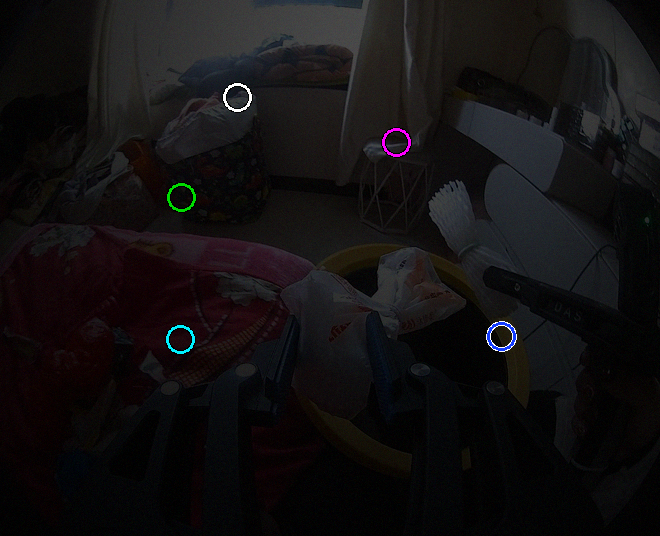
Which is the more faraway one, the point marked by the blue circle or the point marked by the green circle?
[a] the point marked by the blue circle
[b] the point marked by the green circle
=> b
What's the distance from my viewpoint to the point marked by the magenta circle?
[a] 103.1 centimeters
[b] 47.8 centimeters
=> a
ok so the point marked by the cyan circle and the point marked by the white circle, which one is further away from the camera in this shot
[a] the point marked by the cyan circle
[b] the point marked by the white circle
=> b
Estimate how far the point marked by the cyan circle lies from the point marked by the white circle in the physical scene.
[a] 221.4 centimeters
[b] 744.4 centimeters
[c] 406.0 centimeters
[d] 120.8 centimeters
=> d
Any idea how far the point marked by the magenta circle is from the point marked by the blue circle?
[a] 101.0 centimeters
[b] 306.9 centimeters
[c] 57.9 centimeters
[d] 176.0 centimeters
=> a
